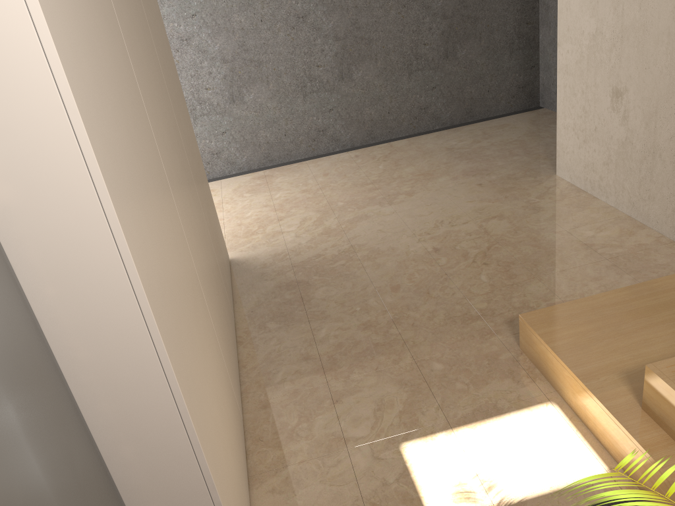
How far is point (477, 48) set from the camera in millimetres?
5423

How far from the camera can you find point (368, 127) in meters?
5.53

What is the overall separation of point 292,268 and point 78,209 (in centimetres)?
246

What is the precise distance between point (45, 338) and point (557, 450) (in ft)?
5.53

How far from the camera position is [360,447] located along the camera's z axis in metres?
2.20

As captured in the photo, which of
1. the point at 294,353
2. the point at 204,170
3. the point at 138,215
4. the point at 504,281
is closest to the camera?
the point at 138,215

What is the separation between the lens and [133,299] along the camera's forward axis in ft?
4.05

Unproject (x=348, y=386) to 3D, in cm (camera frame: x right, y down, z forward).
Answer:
(5, 58, 252)

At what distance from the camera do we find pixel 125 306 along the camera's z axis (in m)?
1.24

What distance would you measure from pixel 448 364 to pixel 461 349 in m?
0.12

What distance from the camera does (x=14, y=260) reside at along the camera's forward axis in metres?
1.15

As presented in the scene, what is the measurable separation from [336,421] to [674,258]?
6.41ft

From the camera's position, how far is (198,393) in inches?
61.9

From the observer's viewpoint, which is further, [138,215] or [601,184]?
[601,184]

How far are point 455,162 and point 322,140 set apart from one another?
53.8 inches

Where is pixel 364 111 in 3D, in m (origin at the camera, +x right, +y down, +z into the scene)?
(0.26, -1.33, 5.46)

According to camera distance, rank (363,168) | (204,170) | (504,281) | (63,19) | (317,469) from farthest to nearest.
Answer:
(363,168) > (204,170) > (504,281) > (317,469) > (63,19)

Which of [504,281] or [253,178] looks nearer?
[504,281]

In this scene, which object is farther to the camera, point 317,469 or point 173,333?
point 317,469

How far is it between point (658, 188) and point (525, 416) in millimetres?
1702

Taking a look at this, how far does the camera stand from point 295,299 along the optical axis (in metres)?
3.24

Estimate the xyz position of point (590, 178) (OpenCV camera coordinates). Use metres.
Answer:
(1.64, -0.48, 3.77)

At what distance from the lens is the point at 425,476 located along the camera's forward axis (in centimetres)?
203
